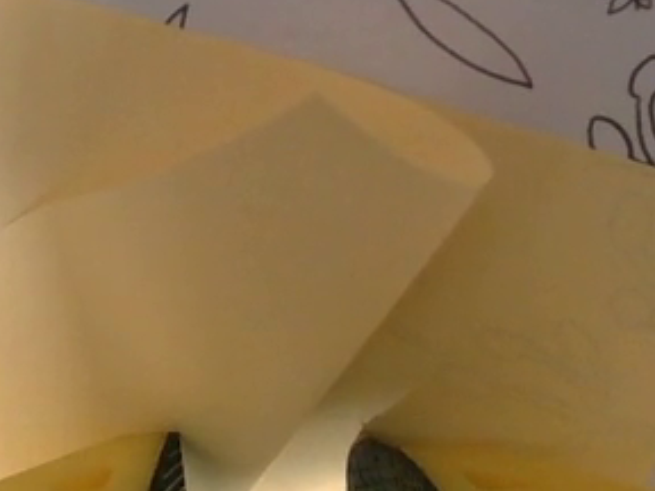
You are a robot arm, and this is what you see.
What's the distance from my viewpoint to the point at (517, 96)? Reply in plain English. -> Close to 7.2 centimetres.
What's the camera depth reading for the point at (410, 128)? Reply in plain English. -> Maybe 7.4 centimetres.
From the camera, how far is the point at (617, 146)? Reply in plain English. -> Approximately 7.3 centimetres.
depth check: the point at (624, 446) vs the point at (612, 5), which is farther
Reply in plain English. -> The point at (624, 446) is deeper.
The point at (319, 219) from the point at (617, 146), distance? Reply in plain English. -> That's roughly 2.5 centimetres.
